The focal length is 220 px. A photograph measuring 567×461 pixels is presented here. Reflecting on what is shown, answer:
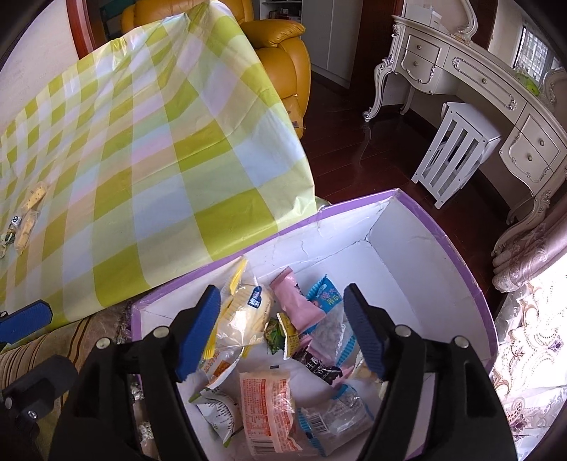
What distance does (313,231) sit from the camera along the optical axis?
0.706 ft

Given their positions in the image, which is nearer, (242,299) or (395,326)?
(395,326)

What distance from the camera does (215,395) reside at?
183 mm

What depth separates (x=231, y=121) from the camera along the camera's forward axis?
201 millimetres

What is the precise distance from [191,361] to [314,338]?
0.183m

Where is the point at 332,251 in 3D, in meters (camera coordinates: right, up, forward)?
(0.068, -0.024, 0.288)

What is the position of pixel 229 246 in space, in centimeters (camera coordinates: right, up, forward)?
(-3.9, -1.0, 15.9)

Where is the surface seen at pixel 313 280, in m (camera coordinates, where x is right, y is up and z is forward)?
(0.040, -0.061, 0.279)

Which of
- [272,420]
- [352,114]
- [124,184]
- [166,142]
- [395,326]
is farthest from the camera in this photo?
[352,114]

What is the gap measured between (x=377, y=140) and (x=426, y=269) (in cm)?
119.2

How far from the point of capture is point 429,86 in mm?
717

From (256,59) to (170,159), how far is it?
13.8cm

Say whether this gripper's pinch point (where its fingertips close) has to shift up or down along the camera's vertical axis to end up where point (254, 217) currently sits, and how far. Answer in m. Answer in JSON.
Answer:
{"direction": "up", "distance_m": 0.048}

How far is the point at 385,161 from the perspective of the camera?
1069 mm

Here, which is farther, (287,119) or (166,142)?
(166,142)

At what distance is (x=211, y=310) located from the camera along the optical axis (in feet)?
0.320

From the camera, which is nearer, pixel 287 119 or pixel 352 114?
pixel 287 119

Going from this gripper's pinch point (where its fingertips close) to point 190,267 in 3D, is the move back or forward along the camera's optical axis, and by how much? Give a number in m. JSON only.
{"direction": "forward", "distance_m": 0.024}

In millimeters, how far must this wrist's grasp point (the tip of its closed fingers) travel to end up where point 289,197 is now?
78

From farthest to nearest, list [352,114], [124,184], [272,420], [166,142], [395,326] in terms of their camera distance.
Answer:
[352,114], [166,142], [124,184], [272,420], [395,326]

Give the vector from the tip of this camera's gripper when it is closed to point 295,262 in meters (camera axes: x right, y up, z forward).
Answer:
(0.015, 0.002, 0.132)

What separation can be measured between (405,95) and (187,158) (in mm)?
1741

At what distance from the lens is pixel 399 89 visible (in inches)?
45.11

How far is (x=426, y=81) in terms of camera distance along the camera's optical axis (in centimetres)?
71.4

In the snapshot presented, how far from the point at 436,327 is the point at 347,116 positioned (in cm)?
143.0

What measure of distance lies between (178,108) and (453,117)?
0.953 meters

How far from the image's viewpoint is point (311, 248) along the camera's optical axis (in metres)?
0.247
